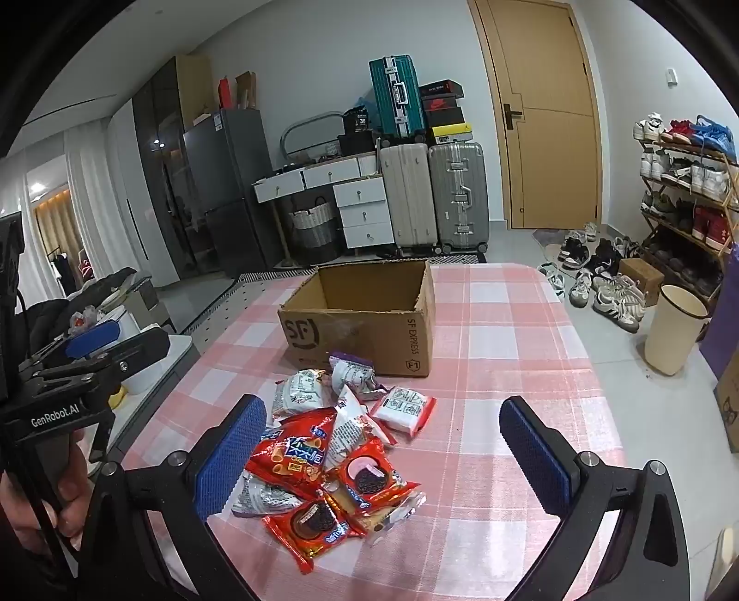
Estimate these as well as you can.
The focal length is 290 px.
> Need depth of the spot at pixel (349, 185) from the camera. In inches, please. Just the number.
89.4
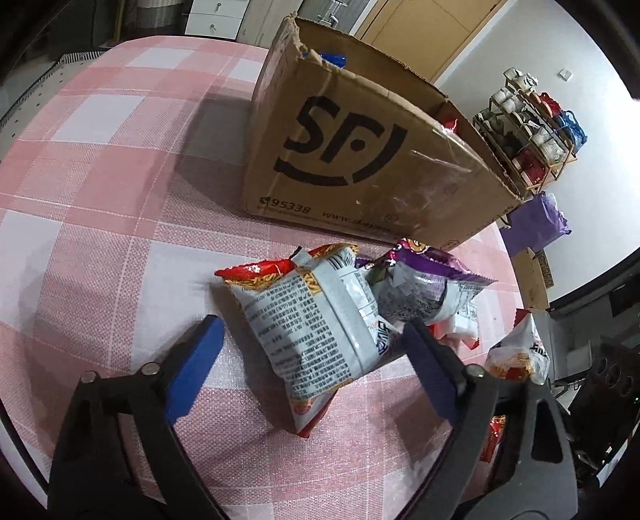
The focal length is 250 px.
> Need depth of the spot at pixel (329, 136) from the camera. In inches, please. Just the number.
5.3
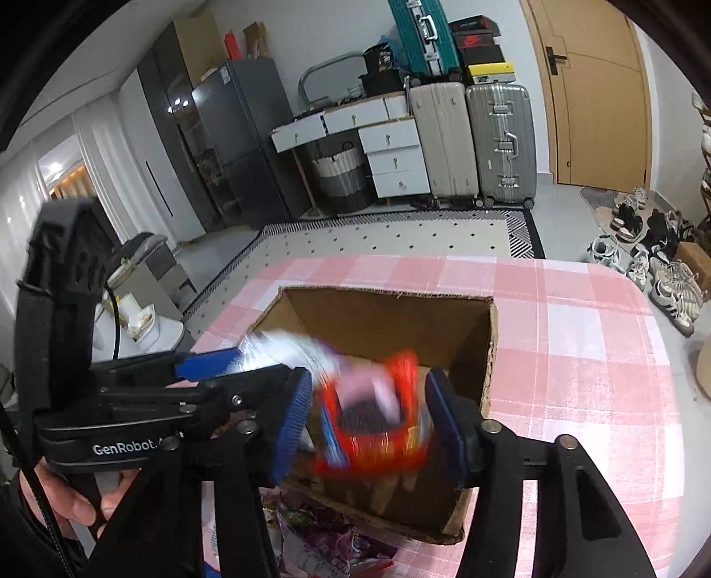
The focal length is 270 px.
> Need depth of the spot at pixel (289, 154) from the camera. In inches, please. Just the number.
92.3
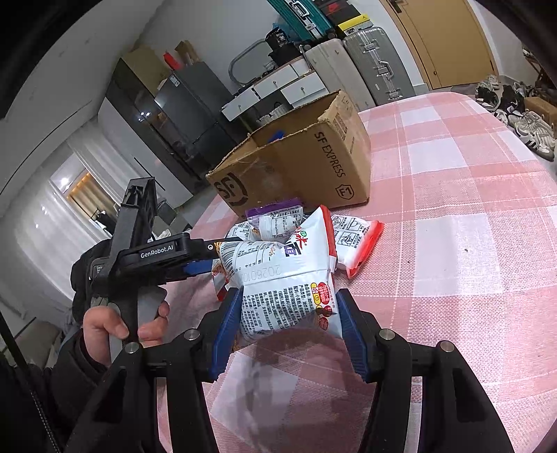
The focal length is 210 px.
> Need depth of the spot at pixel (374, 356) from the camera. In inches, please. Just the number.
2.6
